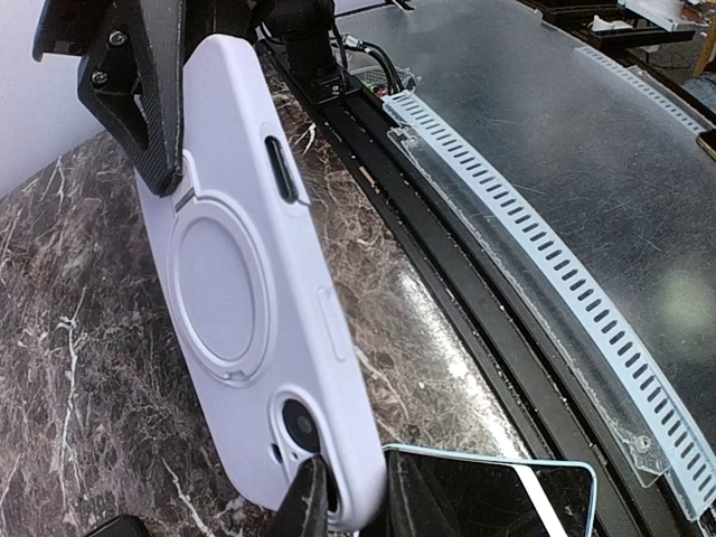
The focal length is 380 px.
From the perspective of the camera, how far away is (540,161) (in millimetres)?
351

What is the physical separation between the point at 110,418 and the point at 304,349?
0.936 ft

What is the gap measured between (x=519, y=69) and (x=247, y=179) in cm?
51.9

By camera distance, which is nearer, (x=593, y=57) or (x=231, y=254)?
(x=231, y=254)

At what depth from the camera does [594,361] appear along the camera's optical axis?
0.237 meters

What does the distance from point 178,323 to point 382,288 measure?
198mm

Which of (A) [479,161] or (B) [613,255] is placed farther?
(A) [479,161]

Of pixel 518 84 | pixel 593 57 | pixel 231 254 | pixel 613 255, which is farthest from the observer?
pixel 593 57

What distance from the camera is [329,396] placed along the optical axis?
0.267 ft

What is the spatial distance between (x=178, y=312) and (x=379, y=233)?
0.230 metres

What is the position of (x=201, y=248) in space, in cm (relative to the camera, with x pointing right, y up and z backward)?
(-4.3, 0.6, -10.7)

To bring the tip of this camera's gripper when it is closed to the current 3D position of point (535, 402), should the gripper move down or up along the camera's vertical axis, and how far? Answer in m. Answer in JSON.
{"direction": "down", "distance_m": 0.038}

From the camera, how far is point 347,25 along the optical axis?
23.65 inches

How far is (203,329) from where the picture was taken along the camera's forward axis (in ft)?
0.370

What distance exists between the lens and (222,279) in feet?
0.336

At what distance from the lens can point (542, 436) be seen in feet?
0.740

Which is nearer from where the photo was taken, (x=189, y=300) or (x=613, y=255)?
(x=189, y=300)

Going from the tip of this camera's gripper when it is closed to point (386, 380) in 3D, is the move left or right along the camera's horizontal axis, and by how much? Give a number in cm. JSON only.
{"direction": "right", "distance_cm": 2.4}

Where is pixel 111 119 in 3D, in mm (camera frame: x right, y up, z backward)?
(-90, 57, -118)

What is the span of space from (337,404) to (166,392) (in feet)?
0.823

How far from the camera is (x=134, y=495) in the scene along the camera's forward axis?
0.229 metres

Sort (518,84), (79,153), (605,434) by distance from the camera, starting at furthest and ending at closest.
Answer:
(79,153) > (518,84) > (605,434)

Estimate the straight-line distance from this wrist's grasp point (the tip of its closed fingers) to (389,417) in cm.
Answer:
16.2

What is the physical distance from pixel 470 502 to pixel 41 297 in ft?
1.568

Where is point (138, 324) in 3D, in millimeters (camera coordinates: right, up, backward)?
(-193, -51, -313)

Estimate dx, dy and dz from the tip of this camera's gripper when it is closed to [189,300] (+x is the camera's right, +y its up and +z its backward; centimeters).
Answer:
(-5.4, 4.4, -2.4)

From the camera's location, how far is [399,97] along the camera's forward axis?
17.34 inches
